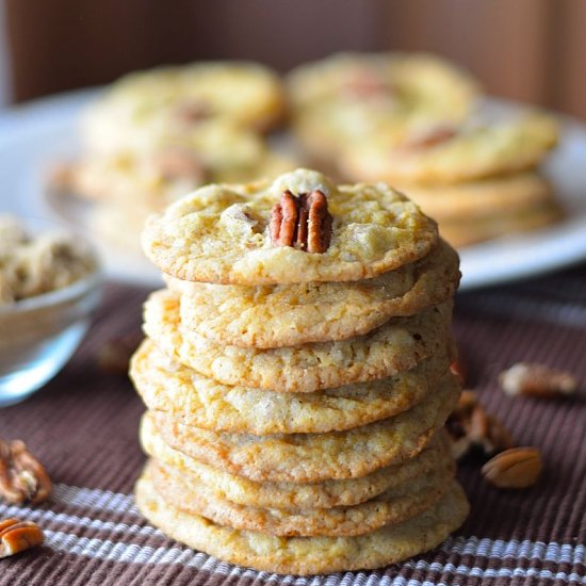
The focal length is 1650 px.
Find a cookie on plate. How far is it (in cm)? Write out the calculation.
Location: (453, 152)
Endpoints: (342, 167), (557, 135)
Apparent size = sqrt((557 - 342)**2 + (167 - 135)**2) = 217 px
Real size ~ 7.9 cm
Distance from the camera = focal length * real size / apparent size = 1650 * 7.9 / 217 = 60.1 cm
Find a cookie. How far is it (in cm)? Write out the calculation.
Location: (308, 548)
Endpoints: (145, 516), (455, 528)
Apparent size = sqrt((455 - 145)**2 + (528 - 516)**2) = 310 px
Real size ~ 7.1 cm
Distance from the camera = focal length * real size / apparent size = 1650 * 7.1 / 310 = 37.8 cm
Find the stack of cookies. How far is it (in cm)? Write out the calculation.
Location: (300, 377)
Endpoints: (285, 176), (313, 572)
Apparent size = sqrt((313 - 285)**2 + (572 - 176)**2) = 397 px
Real size ~ 8.8 cm
Distance from the camera = focal length * real size / apparent size = 1650 * 8.8 / 397 = 36.6 cm
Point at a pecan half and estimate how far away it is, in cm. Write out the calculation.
Location: (536, 380)
Endpoints: (499, 378), (576, 385)
Apparent size = sqrt((576 - 499)**2 + (385 - 378)**2) = 77 px
Real size ~ 2.2 cm
Distance from the camera = focal length * real size / apparent size = 1650 * 2.2 / 77 = 47.1 cm
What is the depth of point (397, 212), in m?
0.381
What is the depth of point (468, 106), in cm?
71.5
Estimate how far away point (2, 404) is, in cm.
46.6
